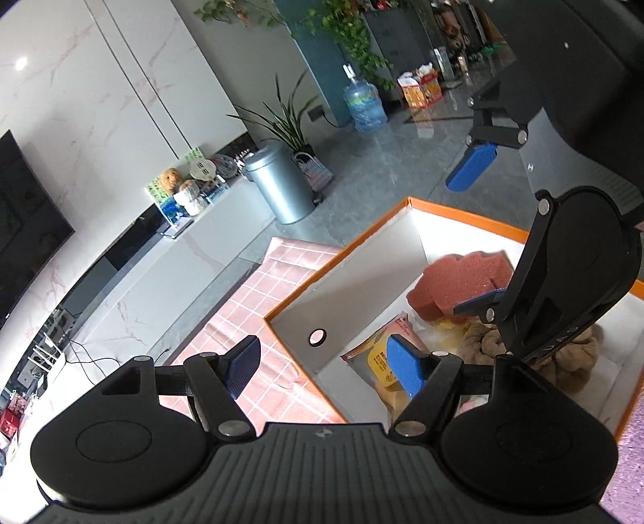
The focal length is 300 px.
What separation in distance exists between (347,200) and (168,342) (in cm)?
112.0

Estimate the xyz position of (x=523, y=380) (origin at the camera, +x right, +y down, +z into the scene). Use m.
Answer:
(0.060, 0.033, 0.071)

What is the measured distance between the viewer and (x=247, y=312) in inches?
18.14

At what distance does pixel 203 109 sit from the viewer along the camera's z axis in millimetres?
1476

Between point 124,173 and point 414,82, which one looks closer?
point 124,173

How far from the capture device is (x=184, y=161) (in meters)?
1.463

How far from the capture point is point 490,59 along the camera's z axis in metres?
2.477

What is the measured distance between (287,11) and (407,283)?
231.9 centimetres

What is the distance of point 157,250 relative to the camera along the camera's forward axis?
53.22 inches

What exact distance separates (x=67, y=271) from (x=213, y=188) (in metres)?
0.937

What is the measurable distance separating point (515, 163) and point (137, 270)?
1.864 meters

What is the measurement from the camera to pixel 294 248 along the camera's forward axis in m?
0.537

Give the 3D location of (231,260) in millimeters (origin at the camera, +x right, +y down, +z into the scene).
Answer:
(-491, -45, 1536)

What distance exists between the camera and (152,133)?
4.316ft

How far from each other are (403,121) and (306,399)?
216.6 cm

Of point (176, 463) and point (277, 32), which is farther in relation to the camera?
point (277, 32)

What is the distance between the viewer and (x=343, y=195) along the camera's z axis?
5.011 ft

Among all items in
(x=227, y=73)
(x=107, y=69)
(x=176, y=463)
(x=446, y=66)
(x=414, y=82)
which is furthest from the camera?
(x=446, y=66)

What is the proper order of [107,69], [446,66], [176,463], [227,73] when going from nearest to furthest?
[176,463], [107,69], [227,73], [446,66]

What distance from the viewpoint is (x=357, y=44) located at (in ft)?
6.135

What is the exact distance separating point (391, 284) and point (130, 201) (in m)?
1.522

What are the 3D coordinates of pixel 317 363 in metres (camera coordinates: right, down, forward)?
(-0.007, 0.103, 0.320)

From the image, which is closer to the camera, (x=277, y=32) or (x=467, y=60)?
(x=277, y=32)
